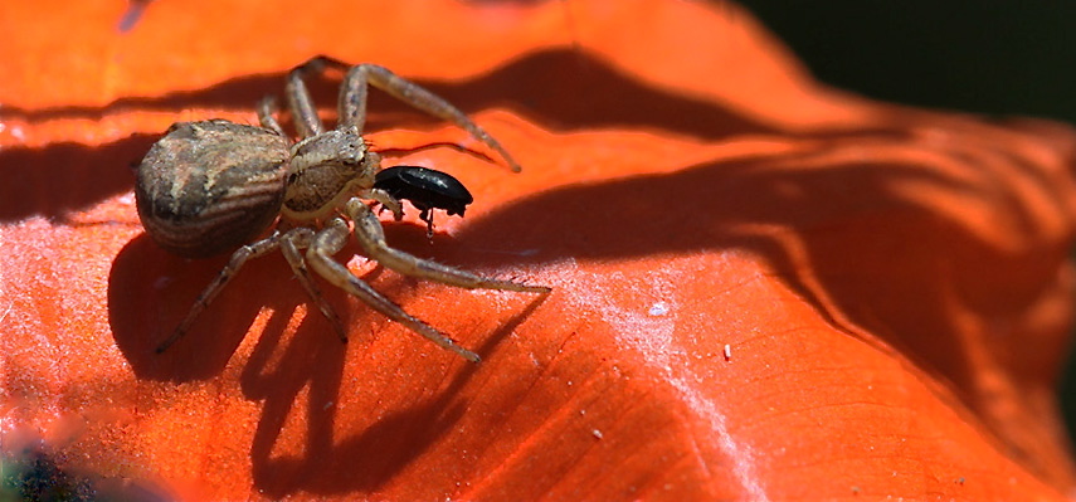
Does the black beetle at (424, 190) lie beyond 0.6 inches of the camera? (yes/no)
Yes.

